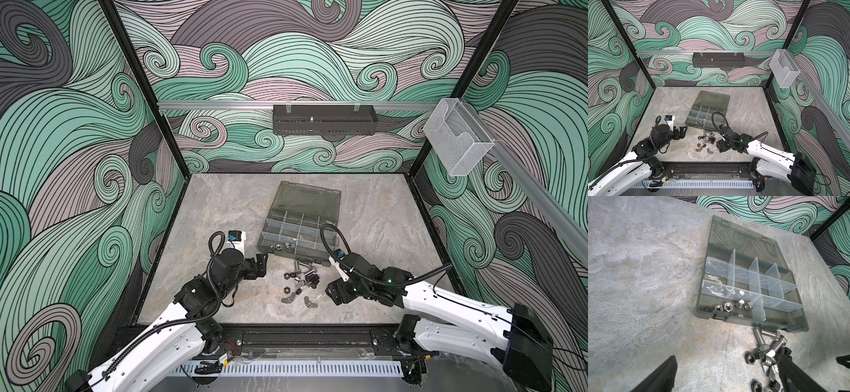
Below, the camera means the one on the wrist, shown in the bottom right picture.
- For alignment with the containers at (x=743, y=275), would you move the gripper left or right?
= right
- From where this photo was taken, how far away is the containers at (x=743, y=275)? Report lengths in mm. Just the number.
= 314
